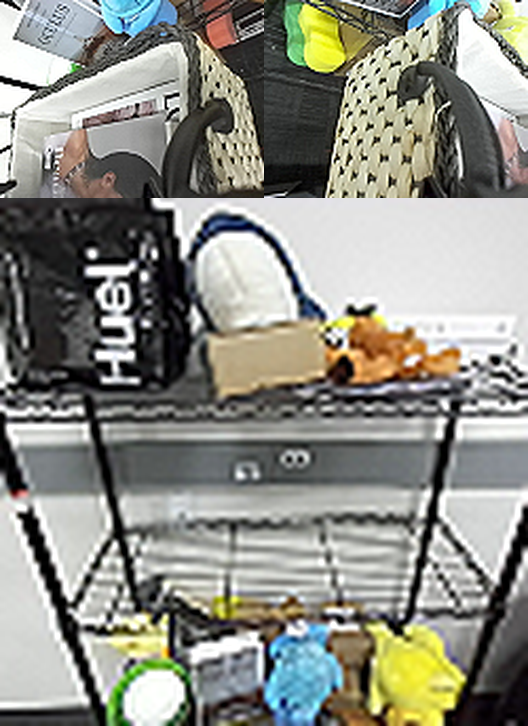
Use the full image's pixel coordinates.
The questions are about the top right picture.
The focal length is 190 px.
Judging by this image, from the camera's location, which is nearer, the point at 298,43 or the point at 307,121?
the point at 298,43

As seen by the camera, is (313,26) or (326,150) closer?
(313,26)

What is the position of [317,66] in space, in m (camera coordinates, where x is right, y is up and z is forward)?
(-0.242, 0.102, 0.607)

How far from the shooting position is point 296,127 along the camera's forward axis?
81.7 cm

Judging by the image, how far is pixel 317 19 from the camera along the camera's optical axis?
0.629 meters

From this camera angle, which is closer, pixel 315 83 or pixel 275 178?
pixel 275 178

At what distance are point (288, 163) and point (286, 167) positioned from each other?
0.65 inches

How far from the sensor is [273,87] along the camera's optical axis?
0.809 metres

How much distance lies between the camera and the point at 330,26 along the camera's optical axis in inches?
25.10

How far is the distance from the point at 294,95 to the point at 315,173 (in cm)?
34.8

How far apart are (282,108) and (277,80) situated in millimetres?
118

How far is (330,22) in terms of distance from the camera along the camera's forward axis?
646mm

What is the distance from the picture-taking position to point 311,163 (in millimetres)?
811

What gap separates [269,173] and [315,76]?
1.460 ft

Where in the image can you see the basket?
(391, 138)

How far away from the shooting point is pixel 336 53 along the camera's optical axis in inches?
23.90

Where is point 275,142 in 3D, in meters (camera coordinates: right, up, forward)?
(-0.467, -0.169, 0.757)

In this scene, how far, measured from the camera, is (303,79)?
0.888 metres
